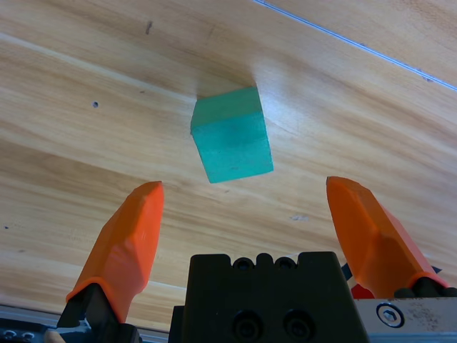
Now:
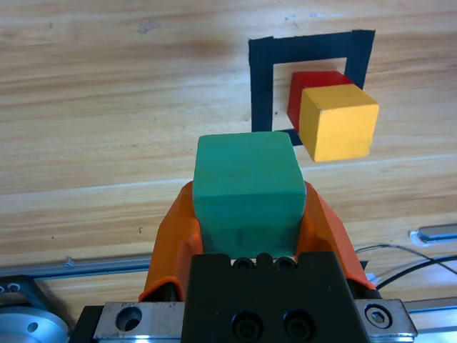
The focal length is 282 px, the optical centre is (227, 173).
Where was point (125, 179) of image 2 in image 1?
hidden
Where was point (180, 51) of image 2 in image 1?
[310, 237]
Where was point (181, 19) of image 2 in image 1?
[326, 222]
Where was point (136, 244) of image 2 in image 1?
[163, 323]
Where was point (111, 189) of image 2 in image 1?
[176, 289]
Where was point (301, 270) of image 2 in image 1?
on the gripper
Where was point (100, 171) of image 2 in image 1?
[179, 277]
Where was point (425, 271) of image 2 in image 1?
out of view
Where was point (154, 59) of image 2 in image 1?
[287, 234]
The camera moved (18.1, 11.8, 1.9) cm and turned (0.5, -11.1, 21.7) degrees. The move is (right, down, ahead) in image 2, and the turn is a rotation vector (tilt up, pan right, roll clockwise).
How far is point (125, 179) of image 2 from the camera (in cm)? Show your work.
In image 1: hidden, so can't triangulate
Depth ~ 29.4 cm
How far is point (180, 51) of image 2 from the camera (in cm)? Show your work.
In image 1: (310, 237)
Lens distortion: small
Corrected for the turn = (310, 237) rotated by (-0.5, 11.1, -21.7) degrees = (393, 196)
Disparity in x = 393 - 180 = 213 px
Pixels from centre = 393 - 227 = 166 px
Depth = (focal length * move right - pixels from centre * move ahead) / disparity = (282 * 18.1 - 166 * 1.9) / 213 = (5104.2 - 315.4) / 213 = 4788.8 / 213 = 22.5 cm
